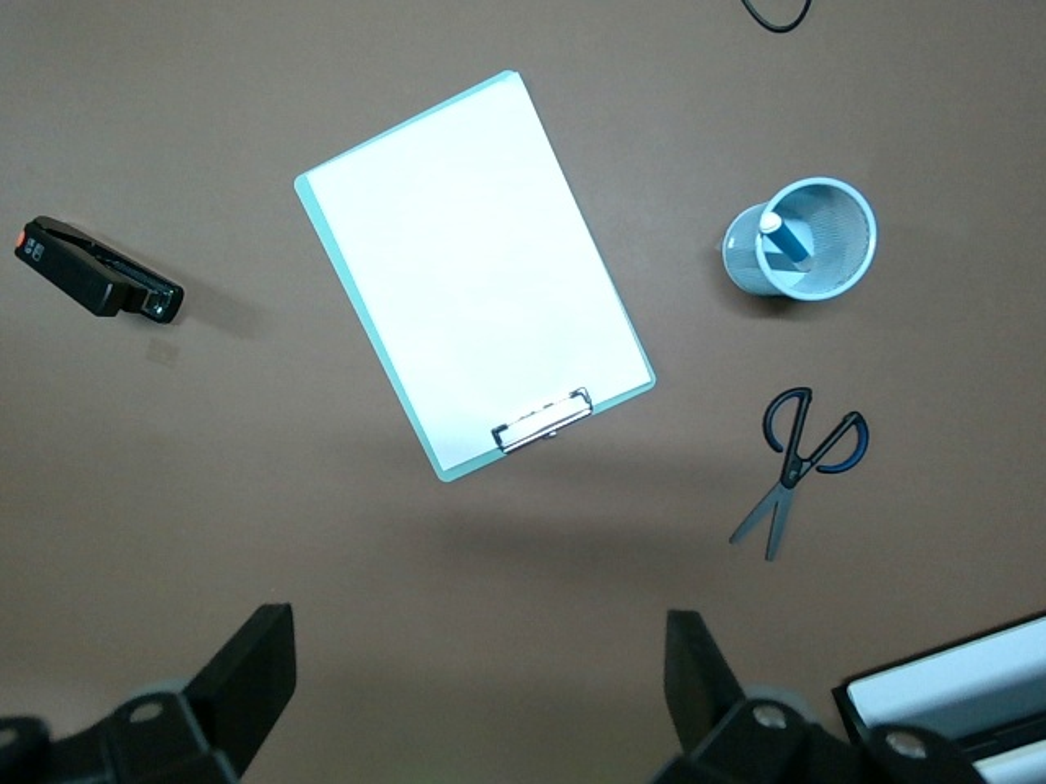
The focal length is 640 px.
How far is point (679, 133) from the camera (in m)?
0.554
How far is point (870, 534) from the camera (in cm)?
58.5
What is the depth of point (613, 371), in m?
0.575
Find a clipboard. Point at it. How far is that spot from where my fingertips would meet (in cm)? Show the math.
Where the fingertips would meet: at (485, 625), depth ≈ 16.4 cm
Clipboard: at (455, 237), depth ≈ 56.8 cm
Ahead = object depth - fingertip depth = 56.8 - 16.4 = 40.4 cm
Right of the fingertips ≈ -5.4 cm
Down from the fingertips ≈ -20.1 cm
Distance = sqrt(ahead^2 + right^2 + down^2) = sqrt(40.4^2 + (-5.4)^2 + (-20.1)^2) = 45.4 cm
